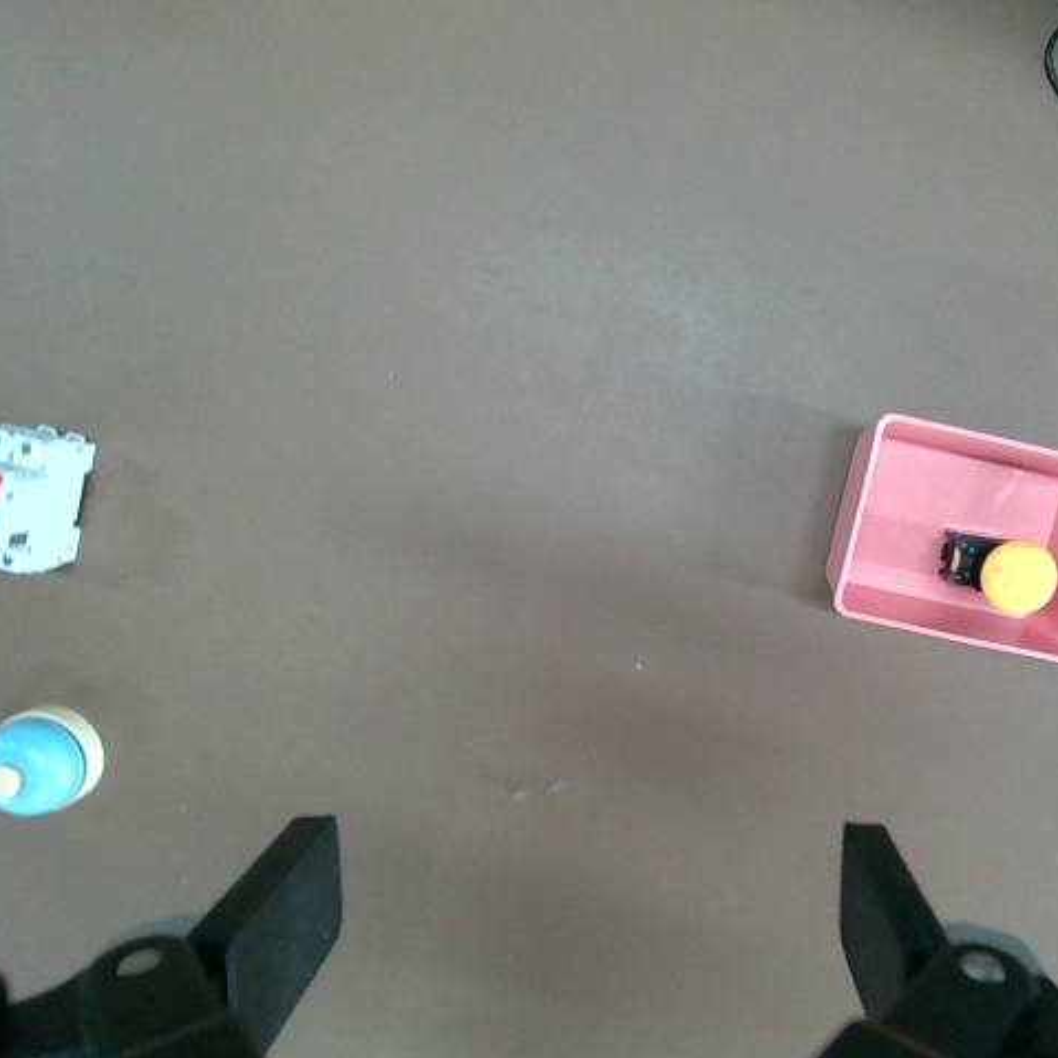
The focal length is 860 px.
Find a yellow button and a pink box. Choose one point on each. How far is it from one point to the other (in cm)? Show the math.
Yellow button: pixel (1019, 568), depth ≈ 43.9 cm
Pink box: pixel (926, 480), depth ≈ 51.5 cm
Gap across the image ≈ 5.6 cm
Depth gap = 51.5 - 43.9 = 7.6 cm
Straight-line distance = sqrt(gap across the image^2 + depth gap^2) = sqrt(5.6^2 + 7.6^2) = 9.4 cm
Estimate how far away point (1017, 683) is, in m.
0.532
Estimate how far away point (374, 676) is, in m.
0.532
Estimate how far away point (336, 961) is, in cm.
55.6
